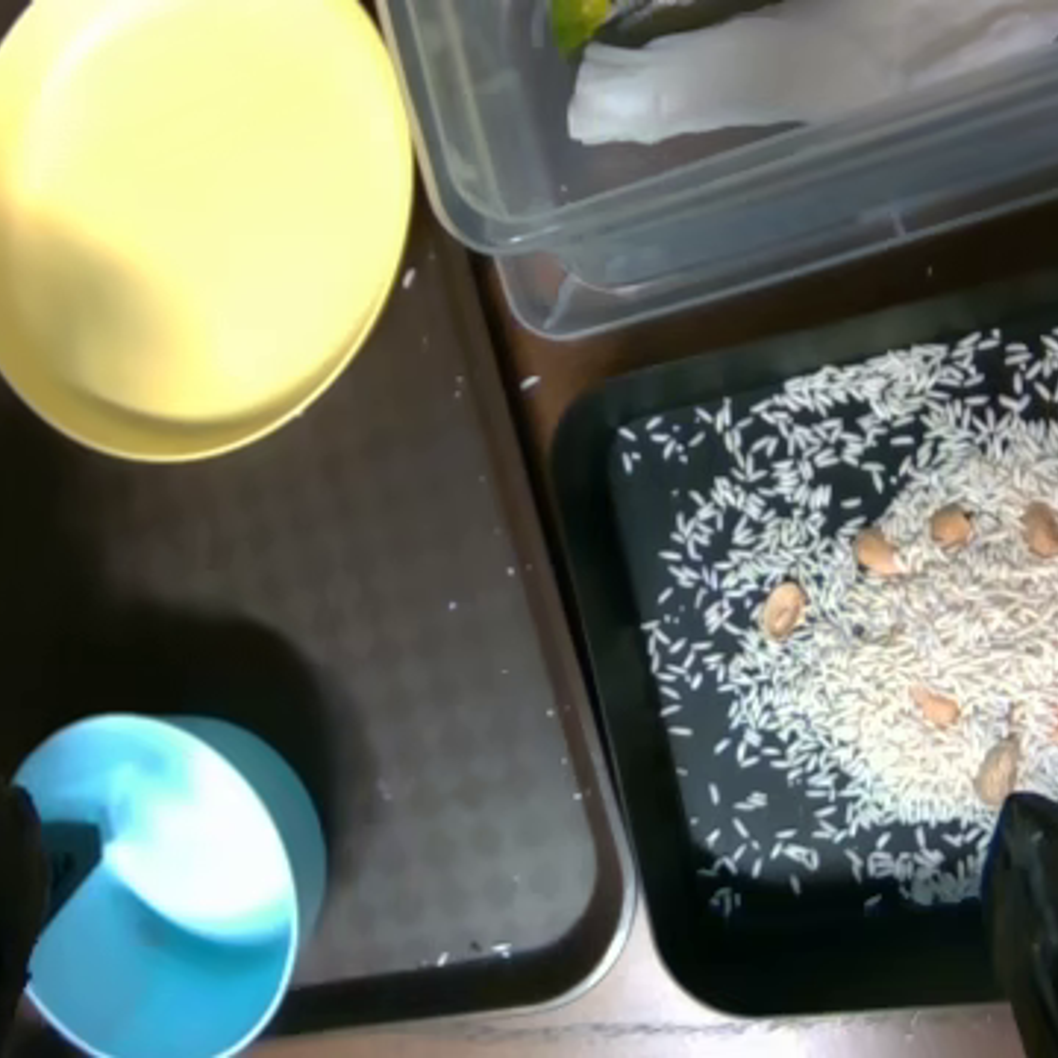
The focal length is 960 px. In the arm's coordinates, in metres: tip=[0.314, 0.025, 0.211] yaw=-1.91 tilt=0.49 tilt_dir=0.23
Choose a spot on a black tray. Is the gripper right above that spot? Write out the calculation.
Black tray: at (809, 953)
Going straight down, the gripper lands at: (697, 624)
Error right in the picture ≈ 0.036 m
Error up in the picture ≈ -0.101 m
Picture right, in the arm's axes = (cos(yaw), sin(yaw)) = (cos(-1.91), sin(-1.91)) = (-0.333, -0.943)
Picture up, in the arm's axes = (-sin(yaw), cos(yaw)) = (0.943, -0.333)
Move = error right × picture right + error up × picture up = 0.036 × (-0.333, -0.943) + (-0.101) × (0.943, -0.333) = (-0.107, 0.000) m
Target = tip + move = (0.314, 0.025) + (-0.107, 0.000) = (0.207, 0.025) m
Distance to move = √((-0.107)² + 0.000²) = 0.107 m
Lined up (within 0.02 m)? 0.107 ≥ 0.02, so no
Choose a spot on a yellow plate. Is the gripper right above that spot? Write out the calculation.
Yellow plate: at (180, 207)
Going straight down, the gripper lands at: (697, 624)
Error right in the picture ≈ -0.188 m
Error up in the picture ≈ 0.146 m
Picture right, in the arm's axes = (cos(yaw), sin(yaw)) = (cos(-1.91), sin(-1.91)) = (-0.333, -0.943)
Picture up, in the arm's axes = (-sin(yaw), cos(yaw)) = (0.943, -0.333)
Move = error right × picture right + error up × picture up = -0.188 × (-0.333, -0.943) + 0.146 × (0.943, -0.333) = (0.200, 0.129) m
Target = tip + move = (0.314, 0.025) + (0.200, 0.129) = (0.514, 0.154) m
Distance to move = √(0.200² + 0.129²) = 0.238 m
Lined up (within 0.02 m)? 0.238 ≥ 0.02, so no
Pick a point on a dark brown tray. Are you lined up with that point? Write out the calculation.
Dark brown tray: at (298, 586)
Going straight down, the gripper lands at: (697, 624)
Error right in the picture ≈ -0.141 m
Error up in the picture ≈ 0.008 m
Picture right, in the arm's axes = (cos(yaw), sin(yaw)) = (cos(-1.91), sin(-1.91)) = (-0.333, -0.943)
Picture up, in the arm's axes = (-sin(yaw), cos(yaw)) = (0.943, -0.333)
Move = error right × picture right + error up × picture up = -0.141 × (-0.333, -0.943) + 0.008 × (0.943, -0.333) = (0.054, 0.130) m
Target = tip + move = (0.314, 0.025) + (0.054, 0.130) = (0.368, 0.155) m
Distance to move = √(0.054² + 0.130²) = 0.141 m
Lined up (within 0.02 m)? 0.141 ≥ 0.02, so no
